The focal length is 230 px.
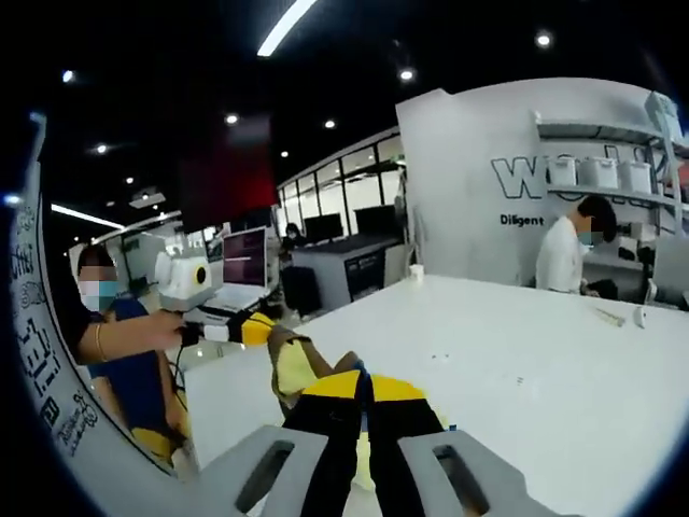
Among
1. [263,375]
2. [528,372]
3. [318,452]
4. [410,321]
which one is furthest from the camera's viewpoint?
[410,321]

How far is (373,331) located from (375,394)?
0.436 meters

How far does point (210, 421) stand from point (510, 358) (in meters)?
0.575

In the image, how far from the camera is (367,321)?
0.551 m

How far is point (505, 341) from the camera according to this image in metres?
0.385

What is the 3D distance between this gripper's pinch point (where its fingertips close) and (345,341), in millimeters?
375

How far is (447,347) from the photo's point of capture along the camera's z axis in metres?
0.417

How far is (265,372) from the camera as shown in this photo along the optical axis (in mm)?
412

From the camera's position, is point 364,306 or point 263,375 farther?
point 364,306

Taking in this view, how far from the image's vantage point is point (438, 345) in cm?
42.9

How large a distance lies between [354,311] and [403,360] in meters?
0.223

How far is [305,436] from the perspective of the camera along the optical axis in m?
0.054

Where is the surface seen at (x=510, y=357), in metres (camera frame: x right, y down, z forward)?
(0.309, 0.172, 0.343)

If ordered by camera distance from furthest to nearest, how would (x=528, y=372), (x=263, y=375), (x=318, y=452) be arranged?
(x=263, y=375) > (x=528, y=372) > (x=318, y=452)

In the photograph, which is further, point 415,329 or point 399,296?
point 399,296

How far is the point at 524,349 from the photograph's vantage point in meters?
0.348

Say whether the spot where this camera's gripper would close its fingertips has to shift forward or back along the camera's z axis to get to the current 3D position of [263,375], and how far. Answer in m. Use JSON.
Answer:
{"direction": "forward", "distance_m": 0.275}

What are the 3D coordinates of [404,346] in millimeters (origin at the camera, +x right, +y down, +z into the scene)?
(107, 161, 446)

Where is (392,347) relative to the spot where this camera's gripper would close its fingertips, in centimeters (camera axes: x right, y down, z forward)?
(7.1, 10.7, 32.1)

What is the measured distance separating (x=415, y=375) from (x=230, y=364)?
0.395 meters

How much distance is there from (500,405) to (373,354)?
0.875ft

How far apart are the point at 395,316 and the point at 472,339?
0.201 meters

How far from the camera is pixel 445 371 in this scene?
0.361 metres

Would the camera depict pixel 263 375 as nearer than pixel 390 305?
Yes

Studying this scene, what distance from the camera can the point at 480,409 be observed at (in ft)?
0.862

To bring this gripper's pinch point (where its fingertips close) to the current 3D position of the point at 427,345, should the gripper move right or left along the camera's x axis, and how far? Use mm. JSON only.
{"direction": "right", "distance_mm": 144}

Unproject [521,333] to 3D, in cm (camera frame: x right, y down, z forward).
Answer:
(37.7, 14.4, 39.3)
